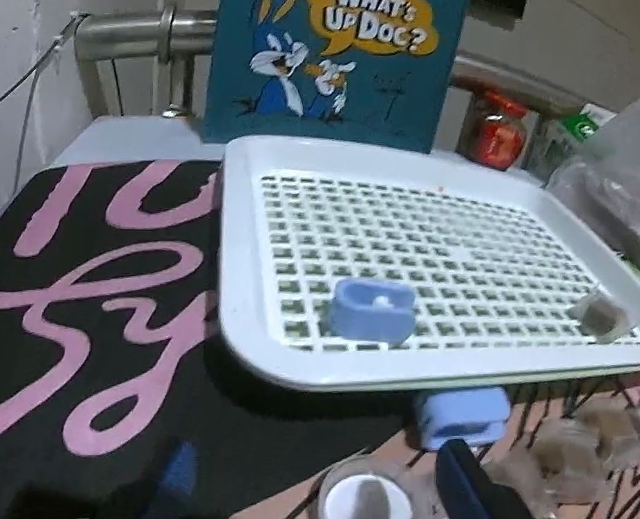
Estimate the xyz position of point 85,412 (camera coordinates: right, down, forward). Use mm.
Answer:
(-96, 59, 147)

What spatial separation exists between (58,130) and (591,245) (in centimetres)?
55.4

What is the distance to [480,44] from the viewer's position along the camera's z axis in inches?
59.82

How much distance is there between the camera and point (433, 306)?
232 mm

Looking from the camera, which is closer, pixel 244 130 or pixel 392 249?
pixel 392 249

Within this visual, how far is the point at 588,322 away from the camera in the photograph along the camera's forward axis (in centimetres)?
24.2

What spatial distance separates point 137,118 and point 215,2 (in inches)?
43.97

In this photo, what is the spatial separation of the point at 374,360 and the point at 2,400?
15.9 centimetres

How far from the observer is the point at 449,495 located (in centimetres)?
9.4

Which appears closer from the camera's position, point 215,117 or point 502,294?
point 502,294

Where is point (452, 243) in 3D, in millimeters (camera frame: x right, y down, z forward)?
(96, -14, 302)

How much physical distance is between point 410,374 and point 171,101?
487 millimetres

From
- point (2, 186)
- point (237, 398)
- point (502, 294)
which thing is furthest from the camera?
point (2, 186)

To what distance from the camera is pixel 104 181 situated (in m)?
0.31

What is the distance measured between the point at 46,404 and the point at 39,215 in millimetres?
176

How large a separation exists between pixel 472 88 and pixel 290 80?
0.938 feet

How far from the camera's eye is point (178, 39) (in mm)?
442

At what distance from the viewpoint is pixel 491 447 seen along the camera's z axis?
16.9 cm

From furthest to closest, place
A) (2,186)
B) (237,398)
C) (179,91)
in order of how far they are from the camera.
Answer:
(179,91), (2,186), (237,398)

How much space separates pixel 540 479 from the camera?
14.3 centimetres

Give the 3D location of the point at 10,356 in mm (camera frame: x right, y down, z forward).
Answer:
(-146, 39, 159)

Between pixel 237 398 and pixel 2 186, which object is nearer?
pixel 237 398

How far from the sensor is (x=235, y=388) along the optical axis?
0.572ft
